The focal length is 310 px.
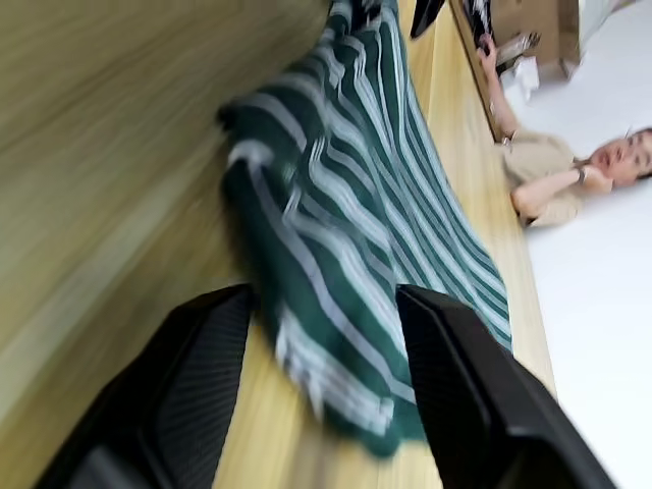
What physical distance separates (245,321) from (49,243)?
5.3 cm

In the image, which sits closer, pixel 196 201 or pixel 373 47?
pixel 196 201

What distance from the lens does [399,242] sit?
207mm

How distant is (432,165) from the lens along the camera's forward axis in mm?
290

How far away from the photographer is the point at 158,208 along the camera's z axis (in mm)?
101

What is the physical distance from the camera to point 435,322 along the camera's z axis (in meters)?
0.070

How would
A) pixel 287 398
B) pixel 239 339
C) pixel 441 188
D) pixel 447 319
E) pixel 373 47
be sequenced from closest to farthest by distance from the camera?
pixel 447 319 < pixel 239 339 < pixel 287 398 < pixel 373 47 < pixel 441 188

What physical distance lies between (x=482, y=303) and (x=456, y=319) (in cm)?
26.9

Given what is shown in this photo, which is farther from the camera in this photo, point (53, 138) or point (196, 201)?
point (196, 201)

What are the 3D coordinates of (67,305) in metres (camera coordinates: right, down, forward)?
(-0.066, 0.011, 0.079)

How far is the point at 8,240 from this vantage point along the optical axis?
72 millimetres

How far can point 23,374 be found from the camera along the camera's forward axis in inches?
2.75

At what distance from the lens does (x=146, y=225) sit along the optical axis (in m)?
0.097

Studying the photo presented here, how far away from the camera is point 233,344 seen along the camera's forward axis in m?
0.086

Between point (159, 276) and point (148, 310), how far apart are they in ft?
0.035

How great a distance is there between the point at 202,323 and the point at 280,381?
0.060 metres

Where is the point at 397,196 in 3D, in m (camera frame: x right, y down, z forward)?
(0.051, -0.048, 0.221)

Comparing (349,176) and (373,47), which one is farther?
(373,47)

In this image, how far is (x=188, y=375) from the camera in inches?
2.41

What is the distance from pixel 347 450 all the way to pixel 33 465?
111mm

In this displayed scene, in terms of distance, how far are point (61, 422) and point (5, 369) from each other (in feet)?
0.058

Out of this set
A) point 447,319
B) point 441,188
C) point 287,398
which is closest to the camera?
point 447,319

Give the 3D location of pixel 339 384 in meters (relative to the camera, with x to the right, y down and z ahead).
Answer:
(0.005, 0.050, 0.127)
